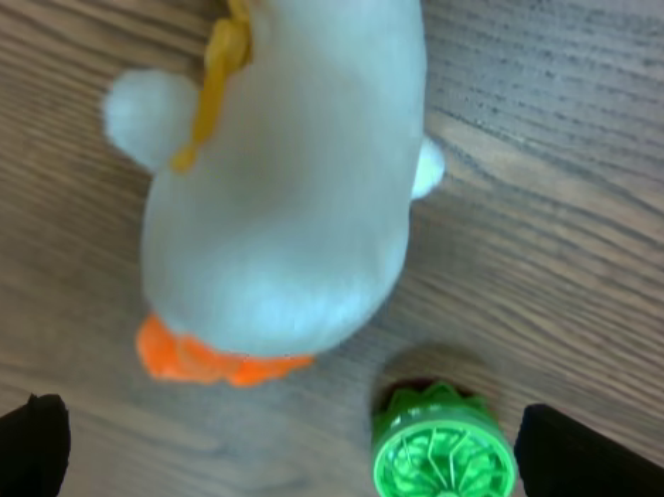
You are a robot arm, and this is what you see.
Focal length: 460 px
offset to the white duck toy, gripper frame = 0.2 cm left, 4.1 cm up and 2.3 cm forward.
